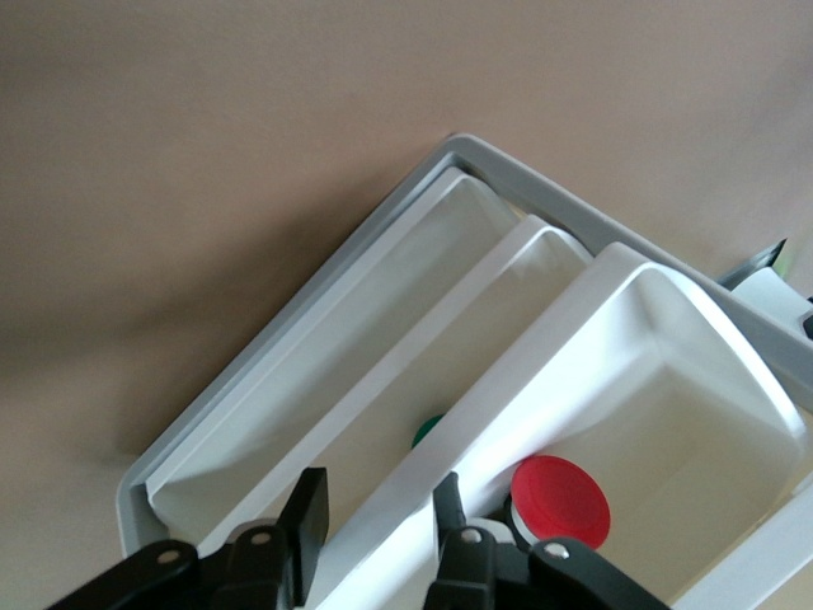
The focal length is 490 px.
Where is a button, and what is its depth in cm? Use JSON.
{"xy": [559, 500], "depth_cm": 18.3}
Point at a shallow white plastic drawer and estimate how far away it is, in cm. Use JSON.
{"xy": [661, 420], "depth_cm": 19.8}
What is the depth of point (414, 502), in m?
0.148
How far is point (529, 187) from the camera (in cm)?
22.6
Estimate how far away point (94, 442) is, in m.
0.270
